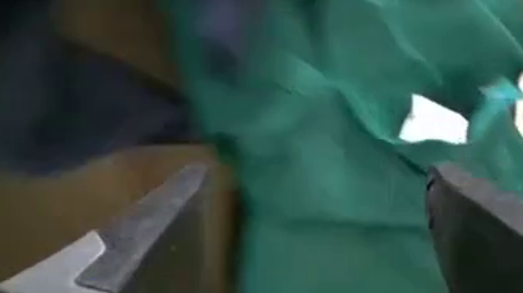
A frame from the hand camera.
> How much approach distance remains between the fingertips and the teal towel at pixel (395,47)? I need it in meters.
0.142 m
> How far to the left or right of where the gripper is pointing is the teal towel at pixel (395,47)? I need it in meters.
right 0.046 m
